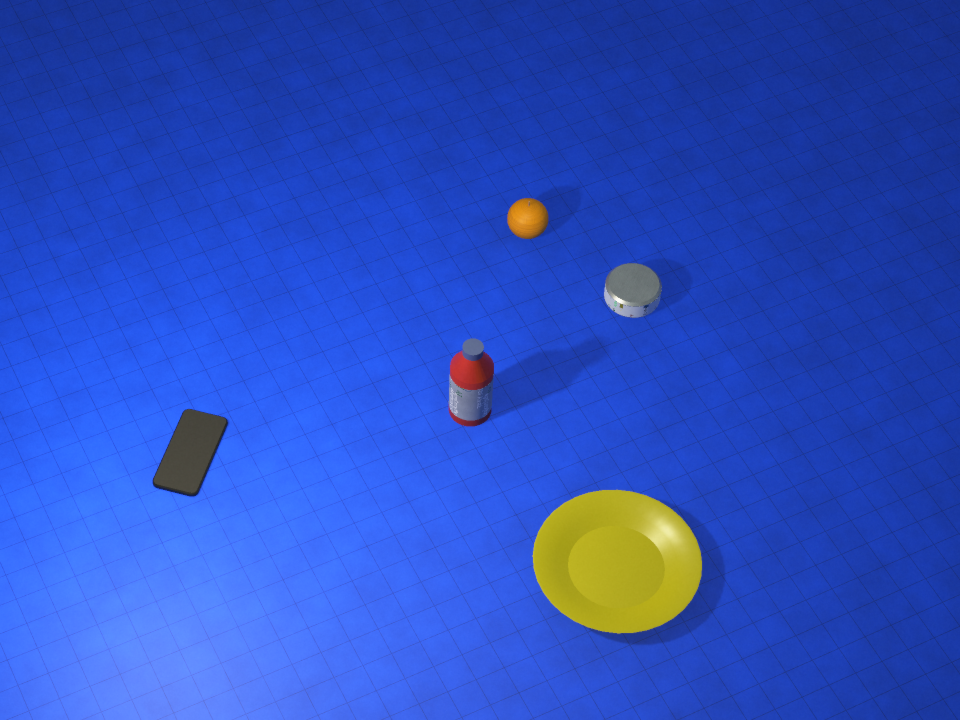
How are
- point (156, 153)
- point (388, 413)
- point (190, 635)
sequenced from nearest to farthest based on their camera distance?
point (190, 635), point (388, 413), point (156, 153)

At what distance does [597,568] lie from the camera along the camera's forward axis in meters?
3.068

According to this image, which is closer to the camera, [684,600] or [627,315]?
[684,600]

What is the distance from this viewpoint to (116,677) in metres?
2.943

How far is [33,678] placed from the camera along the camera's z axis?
2938mm

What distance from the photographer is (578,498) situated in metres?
3.117

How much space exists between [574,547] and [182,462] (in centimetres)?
56.7

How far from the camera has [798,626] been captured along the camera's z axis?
302.6 cm

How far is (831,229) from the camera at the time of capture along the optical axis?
3.468 metres

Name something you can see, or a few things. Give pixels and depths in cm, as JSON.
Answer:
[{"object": "can", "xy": [632, 290], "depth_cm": 333.4}, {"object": "plate", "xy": [617, 561], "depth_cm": 307.6}]

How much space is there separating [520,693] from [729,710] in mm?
277

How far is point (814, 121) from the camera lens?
142.11 inches

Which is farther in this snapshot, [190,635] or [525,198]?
[525,198]

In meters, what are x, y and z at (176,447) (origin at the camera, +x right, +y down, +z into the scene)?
(-0.432, 0.124, 3.163)

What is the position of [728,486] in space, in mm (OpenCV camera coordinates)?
(353, 180, 3164)

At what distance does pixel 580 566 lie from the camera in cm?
306.9

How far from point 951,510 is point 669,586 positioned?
432 millimetres

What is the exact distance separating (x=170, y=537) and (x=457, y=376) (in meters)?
0.458
